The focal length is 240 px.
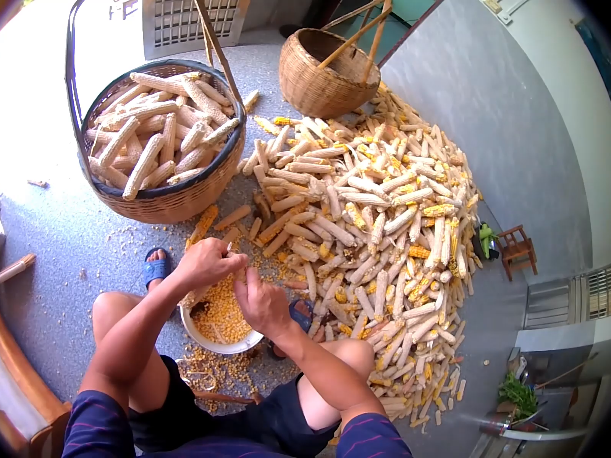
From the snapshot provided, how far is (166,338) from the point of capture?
669 mm

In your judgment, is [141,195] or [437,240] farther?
[437,240]

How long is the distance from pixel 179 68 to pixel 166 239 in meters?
0.642

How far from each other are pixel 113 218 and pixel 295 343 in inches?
33.45

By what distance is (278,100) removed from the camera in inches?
46.10

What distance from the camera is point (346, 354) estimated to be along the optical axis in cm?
44.1

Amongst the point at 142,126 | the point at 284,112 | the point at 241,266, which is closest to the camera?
the point at 241,266

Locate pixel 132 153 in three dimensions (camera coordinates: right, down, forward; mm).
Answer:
(-401, -179, 418)

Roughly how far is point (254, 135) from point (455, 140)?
174.8 centimetres

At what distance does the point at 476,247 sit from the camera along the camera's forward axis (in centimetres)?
156.5

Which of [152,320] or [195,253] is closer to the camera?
[152,320]

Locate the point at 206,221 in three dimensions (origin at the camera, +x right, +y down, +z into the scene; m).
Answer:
(-0.370, -0.028, 0.827)

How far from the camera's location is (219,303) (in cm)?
68.2

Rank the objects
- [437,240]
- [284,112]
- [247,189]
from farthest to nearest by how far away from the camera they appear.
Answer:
[284,112], [247,189], [437,240]

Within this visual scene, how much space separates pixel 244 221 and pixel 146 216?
459 millimetres

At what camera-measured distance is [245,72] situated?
3.746 feet

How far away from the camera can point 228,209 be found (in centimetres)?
90.9

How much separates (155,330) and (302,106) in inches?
43.95

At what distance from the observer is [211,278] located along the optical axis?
1.090 ft

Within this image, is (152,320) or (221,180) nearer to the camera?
(152,320)

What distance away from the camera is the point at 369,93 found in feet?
3.165

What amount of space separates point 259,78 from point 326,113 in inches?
19.26

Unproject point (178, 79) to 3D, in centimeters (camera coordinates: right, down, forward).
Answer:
(-39.9, -47.8, 55.4)
